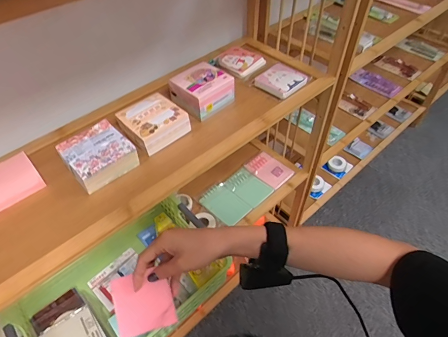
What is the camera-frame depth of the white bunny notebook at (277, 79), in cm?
57.5
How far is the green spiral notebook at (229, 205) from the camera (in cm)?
73.9
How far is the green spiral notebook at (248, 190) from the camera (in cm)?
77.5
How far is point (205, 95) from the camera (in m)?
0.510
